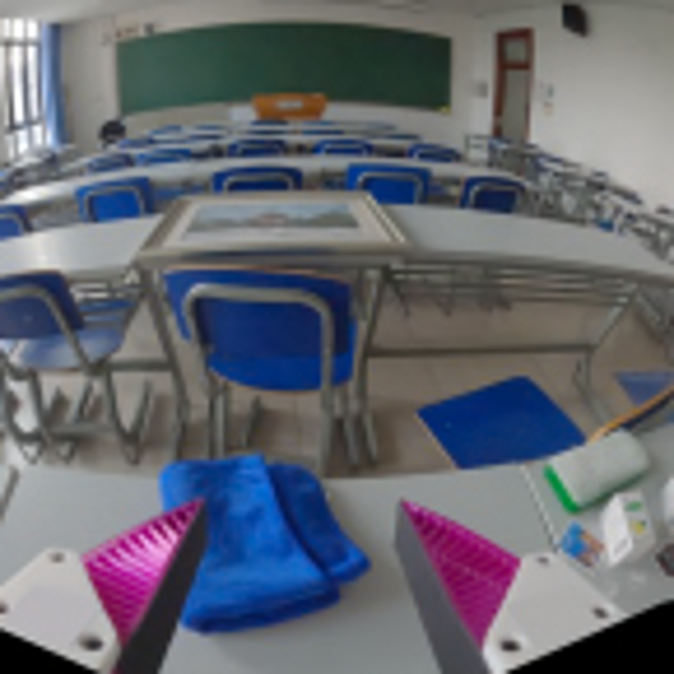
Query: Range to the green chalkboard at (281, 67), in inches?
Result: The green chalkboard at (281, 67) sits about 212.9 in away.
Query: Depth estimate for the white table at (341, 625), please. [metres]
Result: I'd estimate 0.280 m.
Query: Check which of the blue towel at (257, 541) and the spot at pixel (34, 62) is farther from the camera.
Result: The spot at pixel (34, 62), by depth.
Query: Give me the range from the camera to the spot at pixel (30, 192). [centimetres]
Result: It's about 171.5 cm away.
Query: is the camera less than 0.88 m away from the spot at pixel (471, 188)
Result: no
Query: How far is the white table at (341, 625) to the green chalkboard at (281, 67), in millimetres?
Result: Close to 6907 mm.
